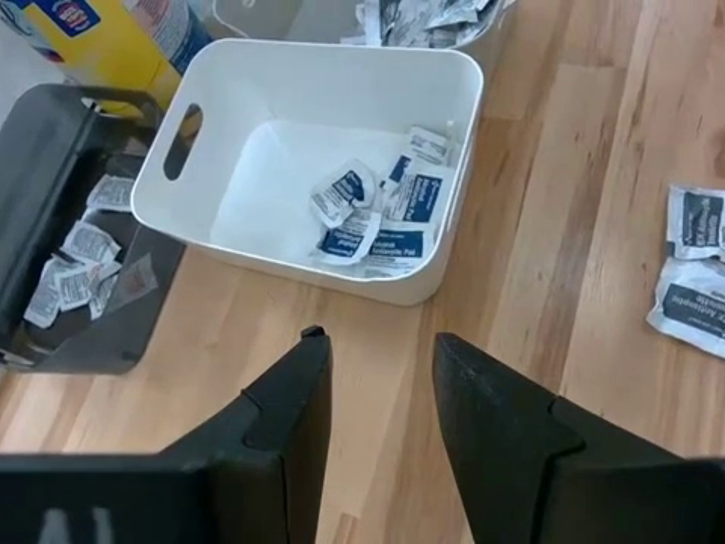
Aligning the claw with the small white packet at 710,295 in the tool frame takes 191 mm right and 45 mm down.
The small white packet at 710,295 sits 248 mm from the gripper's fingertips.
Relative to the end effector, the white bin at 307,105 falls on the left.
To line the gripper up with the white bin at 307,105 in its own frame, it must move 51 mm up.
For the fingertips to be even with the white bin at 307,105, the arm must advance 283 mm.
